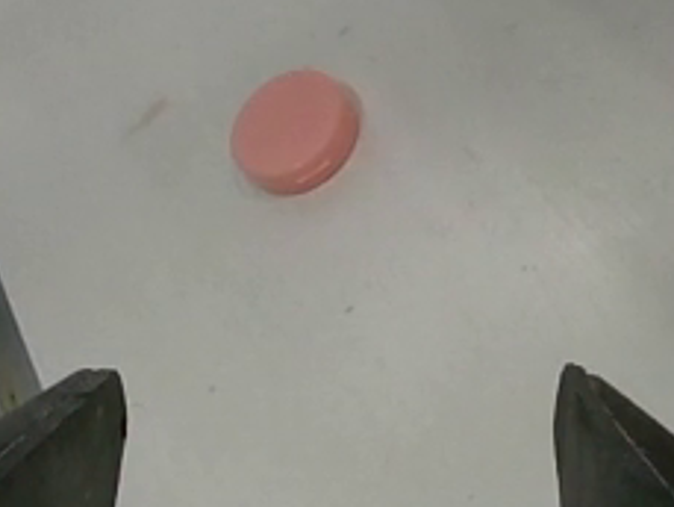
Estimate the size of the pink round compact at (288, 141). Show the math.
Real size ≈ 5.6 cm
Edges: (259, 186), (331, 78)
Apparent size = √((331 − 259)² + (186 − 78)²) = 130 px
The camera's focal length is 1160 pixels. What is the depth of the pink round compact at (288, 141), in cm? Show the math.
Distance from the camera = focal length × real size / apparent size = 1160 × 5.6 / 130 = 50.0 cm
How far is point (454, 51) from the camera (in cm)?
49.3
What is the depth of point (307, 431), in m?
0.437
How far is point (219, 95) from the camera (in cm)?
54.7
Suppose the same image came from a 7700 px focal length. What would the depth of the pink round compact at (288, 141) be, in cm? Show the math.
Distance from the camera = focal length × real size / apparent size = 7700 × 5.6 / 130 = 331.7 cm
